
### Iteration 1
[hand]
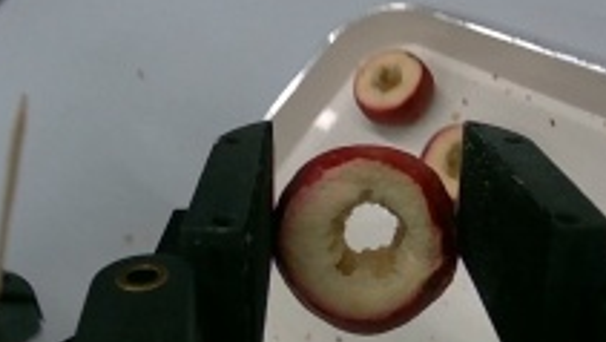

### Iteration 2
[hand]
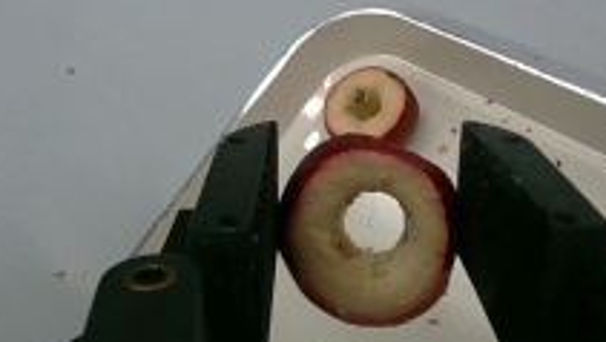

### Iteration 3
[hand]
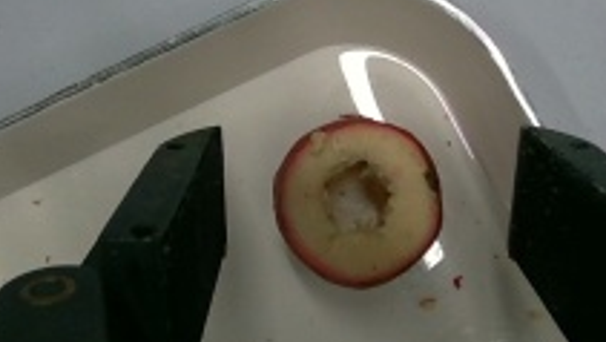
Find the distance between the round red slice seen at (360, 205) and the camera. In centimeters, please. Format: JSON {"result_cm": 10.7}
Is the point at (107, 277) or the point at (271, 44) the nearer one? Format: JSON {"result": "point at (107, 277)"}
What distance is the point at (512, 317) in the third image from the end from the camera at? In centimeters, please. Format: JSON {"result_cm": 7.9}
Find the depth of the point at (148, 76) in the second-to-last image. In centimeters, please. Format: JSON {"result_cm": 27.1}
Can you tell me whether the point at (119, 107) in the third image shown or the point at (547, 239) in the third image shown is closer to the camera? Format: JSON {"result": "point at (547, 239) in the third image shown"}
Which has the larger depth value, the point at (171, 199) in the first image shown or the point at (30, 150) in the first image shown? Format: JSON {"result": "point at (30, 150) in the first image shown"}
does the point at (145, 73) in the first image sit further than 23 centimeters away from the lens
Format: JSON {"result": true}
